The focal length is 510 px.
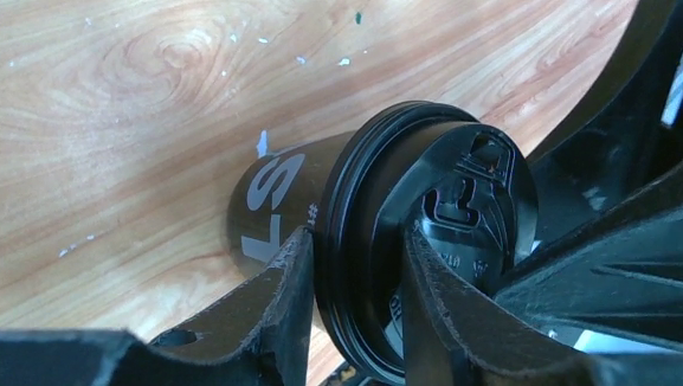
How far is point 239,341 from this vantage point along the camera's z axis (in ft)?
0.243

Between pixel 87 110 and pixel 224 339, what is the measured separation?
140 mm

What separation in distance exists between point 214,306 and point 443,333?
0.132 ft

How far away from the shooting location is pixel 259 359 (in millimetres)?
65

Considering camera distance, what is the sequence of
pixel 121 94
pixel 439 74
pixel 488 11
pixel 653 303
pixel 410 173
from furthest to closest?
pixel 488 11
pixel 439 74
pixel 121 94
pixel 653 303
pixel 410 173

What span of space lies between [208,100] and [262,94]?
0.083 feet

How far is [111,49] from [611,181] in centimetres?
19.4

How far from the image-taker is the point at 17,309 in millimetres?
173

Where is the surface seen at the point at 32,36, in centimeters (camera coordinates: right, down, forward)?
(-10.2, -5.2, 17.1)

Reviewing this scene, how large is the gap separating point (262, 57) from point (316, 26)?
3.5 cm

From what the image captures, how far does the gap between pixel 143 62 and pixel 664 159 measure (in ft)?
0.655

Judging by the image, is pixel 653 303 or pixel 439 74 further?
pixel 439 74

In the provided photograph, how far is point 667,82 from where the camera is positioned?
0.176 m

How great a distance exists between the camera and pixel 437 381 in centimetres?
7.4

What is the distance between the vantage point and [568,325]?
167mm

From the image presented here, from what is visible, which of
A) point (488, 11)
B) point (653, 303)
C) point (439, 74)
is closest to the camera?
point (653, 303)

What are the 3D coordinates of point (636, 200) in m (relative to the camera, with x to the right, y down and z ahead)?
(0.088, 0.002, 0.149)

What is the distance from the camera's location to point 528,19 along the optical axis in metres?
0.360

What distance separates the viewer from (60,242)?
0.180 meters

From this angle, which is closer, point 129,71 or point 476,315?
point 476,315

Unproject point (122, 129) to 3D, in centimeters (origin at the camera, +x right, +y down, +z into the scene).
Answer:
(-8.0, -2.3, 19.0)

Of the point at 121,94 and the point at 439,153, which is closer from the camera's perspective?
the point at 439,153

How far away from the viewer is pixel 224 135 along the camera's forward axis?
0.216 m
